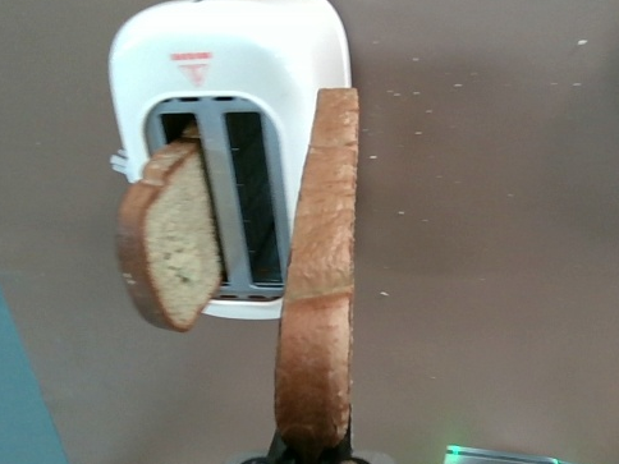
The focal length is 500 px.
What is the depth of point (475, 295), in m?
0.537
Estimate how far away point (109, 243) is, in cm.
55.8
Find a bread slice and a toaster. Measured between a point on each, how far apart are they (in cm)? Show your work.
Bread slice: at (168, 242), depth ≈ 29.4 cm
Toaster: at (233, 58), depth ≈ 28.0 cm
Gap across the image ≈ 11.3 cm
Depth gap = 29.4 - 28.0 = 1.4 cm
Distance = sqrt(gap across the image^2 + depth gap^2) = sqrt(11.3^2 + 1.4^2) = 11.4 cm
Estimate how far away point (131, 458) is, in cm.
75.4
